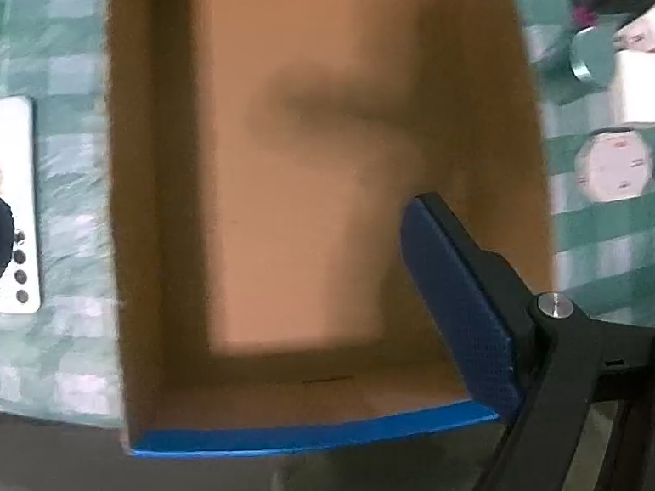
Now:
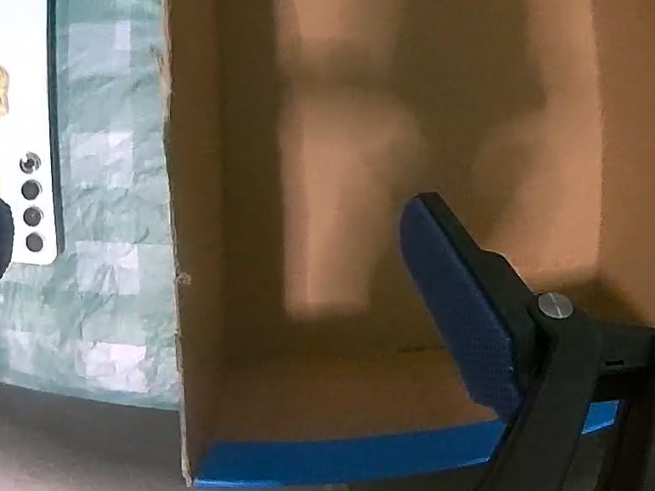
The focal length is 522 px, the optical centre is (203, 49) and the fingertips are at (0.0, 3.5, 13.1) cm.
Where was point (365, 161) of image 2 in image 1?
[274, 238]
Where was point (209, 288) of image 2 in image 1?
[149, 330]
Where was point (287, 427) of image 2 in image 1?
[211, 422]
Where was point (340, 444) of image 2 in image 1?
[243, 433]
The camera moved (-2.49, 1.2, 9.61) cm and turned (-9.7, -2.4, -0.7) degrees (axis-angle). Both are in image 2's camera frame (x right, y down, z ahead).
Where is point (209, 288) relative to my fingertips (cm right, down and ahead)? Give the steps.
In image 1: (149, 330)
Lens distortion: too large to triangulate
Depth by eye ≈ 19.6 cm
Right of the camera ≈ 0.2 cm
Down from the camera ≈ 9.7 cm
Offset = (right, down, depth) − fingertips = (0.2, 9.7, 19.6) − (0.0, 3.5, 13.1) = (0.2, 6.2, 6.5) cm
Between the fingers? no
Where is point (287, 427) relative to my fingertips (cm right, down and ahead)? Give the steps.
In image 1: (211, 422)
Lens distortion: too large to triangulate
Depth by eye ≈ 16.8 cm
Right of the camera ≈ 3.4 cm
Down from the camera ≈ 15.3 cm
Offset = (right, down, depth) − fingertips = (3.4, 15.3, 16.8) − (0.0, 3.5, 13.1) = (3.4, 11.8, 3.7) cm
Between the fingers? no
